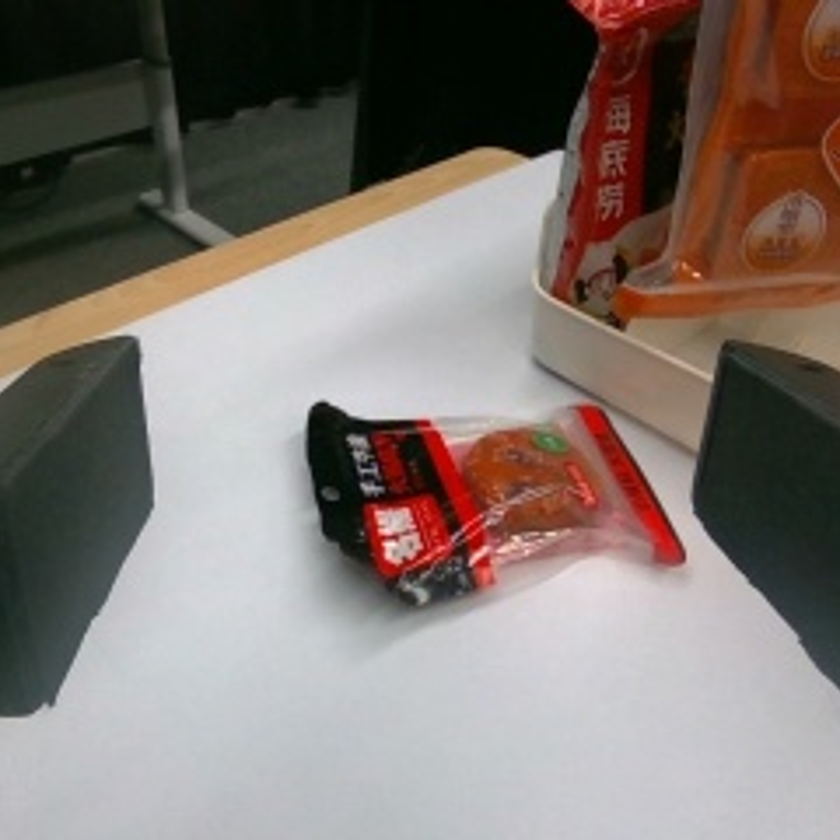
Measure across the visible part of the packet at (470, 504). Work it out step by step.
Real span ≈ 14.9 cm
Edges: (316, 504), (656, 504)
Span in pixels = 656 - 316 = 340 px
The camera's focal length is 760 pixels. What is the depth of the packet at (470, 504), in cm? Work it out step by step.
Distance = focal length * real span / span in pixels = 760 * 14.9 / 340 = 33.3 cm
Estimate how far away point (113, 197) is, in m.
2.089
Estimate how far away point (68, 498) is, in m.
0.080
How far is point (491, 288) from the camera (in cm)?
49.9
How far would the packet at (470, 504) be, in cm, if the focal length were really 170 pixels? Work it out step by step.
Distance = focal length * real span / span in pixels = 170 * 14.9 / 340 = 7.5 cm
